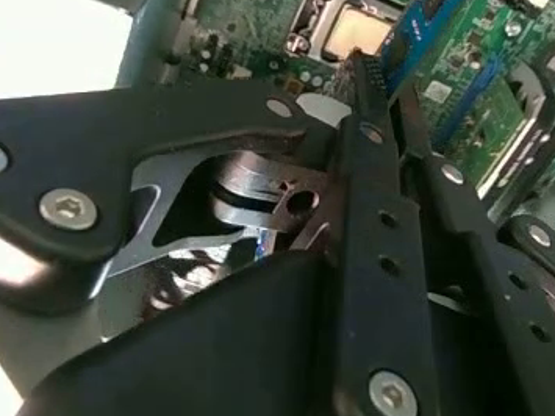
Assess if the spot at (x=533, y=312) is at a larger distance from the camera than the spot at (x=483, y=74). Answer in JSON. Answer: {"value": false}
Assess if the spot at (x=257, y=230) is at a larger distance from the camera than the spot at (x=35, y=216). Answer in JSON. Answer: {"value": true}
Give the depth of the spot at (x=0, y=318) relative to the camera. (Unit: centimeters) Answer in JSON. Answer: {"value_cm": 7.6}
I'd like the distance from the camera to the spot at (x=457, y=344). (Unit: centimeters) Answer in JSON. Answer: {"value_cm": 8.8}
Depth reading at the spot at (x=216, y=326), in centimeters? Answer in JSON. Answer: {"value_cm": 7.6}
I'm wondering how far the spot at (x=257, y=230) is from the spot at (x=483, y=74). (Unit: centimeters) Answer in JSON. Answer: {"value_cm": 26.0}
